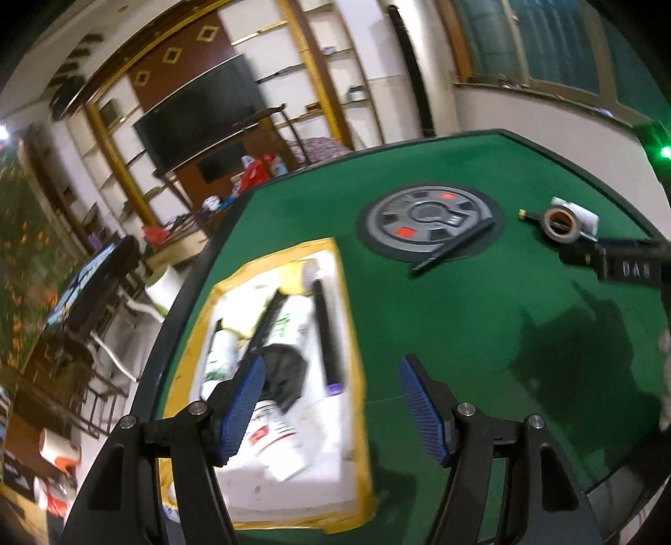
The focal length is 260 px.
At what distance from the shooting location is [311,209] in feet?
1.598

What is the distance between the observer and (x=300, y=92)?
1.707 metres

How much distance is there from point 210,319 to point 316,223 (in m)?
0.240

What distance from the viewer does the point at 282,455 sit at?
0.483 feet

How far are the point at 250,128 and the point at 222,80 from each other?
21.17 inches

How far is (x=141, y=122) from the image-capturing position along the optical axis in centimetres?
151.0

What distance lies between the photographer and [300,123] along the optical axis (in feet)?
6.235

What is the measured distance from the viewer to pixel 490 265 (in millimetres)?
254

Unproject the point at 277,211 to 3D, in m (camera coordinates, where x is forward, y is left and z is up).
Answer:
(0.540, 0.120, 0.170)

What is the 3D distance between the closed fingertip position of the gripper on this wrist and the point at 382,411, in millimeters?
93

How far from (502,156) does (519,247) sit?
36.6 cm

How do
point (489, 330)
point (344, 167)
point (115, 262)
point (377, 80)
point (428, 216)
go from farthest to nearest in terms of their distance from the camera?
point (377, 80), point (115, 262), point (344, 167), point (428, 216), point (489, 330)

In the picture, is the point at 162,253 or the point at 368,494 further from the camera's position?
the point at 162,253

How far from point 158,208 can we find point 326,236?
2.797 m

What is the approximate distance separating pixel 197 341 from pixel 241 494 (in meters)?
0.182

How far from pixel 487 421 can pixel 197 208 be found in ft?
9.209

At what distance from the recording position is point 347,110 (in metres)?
1.818

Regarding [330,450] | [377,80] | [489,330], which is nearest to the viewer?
[330,450]

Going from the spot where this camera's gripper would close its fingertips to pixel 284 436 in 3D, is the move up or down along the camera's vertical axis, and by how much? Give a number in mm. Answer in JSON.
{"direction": "down", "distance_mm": 68}

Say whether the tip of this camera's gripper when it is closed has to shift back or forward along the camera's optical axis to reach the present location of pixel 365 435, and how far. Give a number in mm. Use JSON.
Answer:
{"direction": "forward", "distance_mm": 45}

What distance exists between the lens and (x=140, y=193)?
208.3cm

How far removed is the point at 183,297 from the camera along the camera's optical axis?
40.9 centimetres

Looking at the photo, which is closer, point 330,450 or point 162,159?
point 330,450

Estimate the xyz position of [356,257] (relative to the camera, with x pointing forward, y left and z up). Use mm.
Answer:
(335, -32, 41)

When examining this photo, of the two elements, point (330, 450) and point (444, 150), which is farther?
point (444, 150)

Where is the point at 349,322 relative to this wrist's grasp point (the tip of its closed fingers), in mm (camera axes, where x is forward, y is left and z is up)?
(113, -16, 3)

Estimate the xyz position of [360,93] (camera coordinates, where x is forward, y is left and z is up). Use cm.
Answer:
(165.2, -23.1, 159.1)
